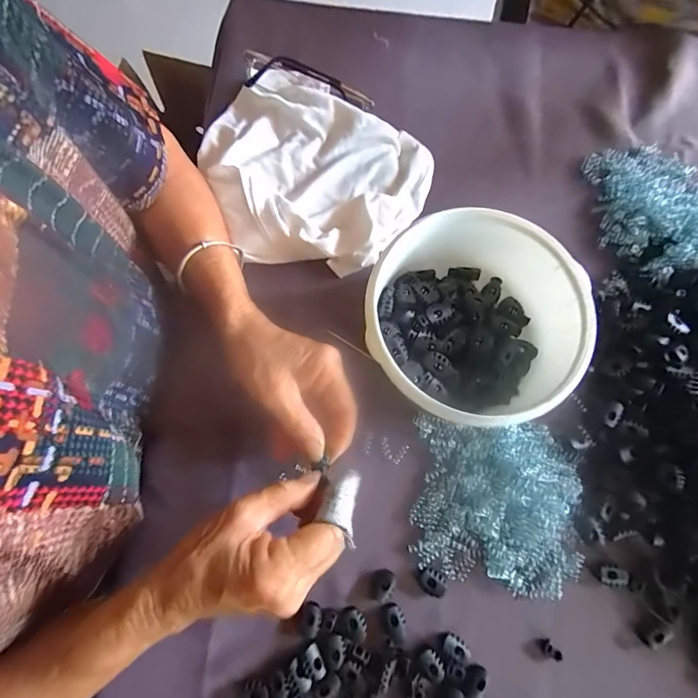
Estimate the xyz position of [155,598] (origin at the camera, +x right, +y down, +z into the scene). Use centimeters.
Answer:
(-10.8, 13.9, 21.8)

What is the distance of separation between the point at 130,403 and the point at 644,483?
1.304ft

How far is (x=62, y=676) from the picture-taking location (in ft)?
0.713

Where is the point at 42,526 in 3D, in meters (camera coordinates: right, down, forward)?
(-0.161, 0.093, 0.204)

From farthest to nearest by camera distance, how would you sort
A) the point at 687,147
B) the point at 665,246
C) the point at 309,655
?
the point at 687,147 → the point at 665,246 → the point at 309,655

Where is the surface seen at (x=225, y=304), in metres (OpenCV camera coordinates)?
(-0.092, -0.033, 0.289)

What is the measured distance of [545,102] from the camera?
415 millimetres

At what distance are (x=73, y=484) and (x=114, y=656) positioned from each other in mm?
101

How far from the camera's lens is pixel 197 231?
313mm

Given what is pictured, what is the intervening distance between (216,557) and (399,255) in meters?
0.242

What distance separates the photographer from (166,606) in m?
0.215

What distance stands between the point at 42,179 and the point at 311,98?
249 mm

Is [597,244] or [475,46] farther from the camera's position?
[475,46]

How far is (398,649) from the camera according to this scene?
0.291 metres

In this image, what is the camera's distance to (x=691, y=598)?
0.299 m

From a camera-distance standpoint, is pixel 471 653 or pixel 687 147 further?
pixel 687 147

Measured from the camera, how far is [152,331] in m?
0.291

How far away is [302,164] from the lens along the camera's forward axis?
35.8 centimetres

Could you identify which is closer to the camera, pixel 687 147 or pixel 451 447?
pixel 451 447

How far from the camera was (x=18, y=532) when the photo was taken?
19.0 centimetres

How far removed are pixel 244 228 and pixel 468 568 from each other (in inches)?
13.44

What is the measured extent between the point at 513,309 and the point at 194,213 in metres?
0.281

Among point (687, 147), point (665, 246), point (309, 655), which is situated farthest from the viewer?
point (687, 147)
